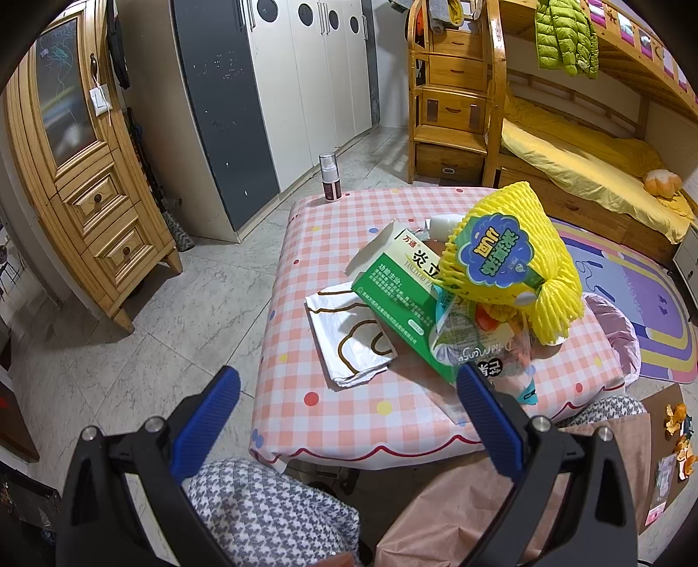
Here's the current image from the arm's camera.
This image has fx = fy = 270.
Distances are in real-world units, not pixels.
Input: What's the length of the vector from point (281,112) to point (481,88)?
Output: ~142.2 cm
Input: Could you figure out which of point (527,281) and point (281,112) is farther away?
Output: point (281,112)
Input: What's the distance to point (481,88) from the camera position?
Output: ~131.8 cm
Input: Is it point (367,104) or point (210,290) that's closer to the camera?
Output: point (210,290)
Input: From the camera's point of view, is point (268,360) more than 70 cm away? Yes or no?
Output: no
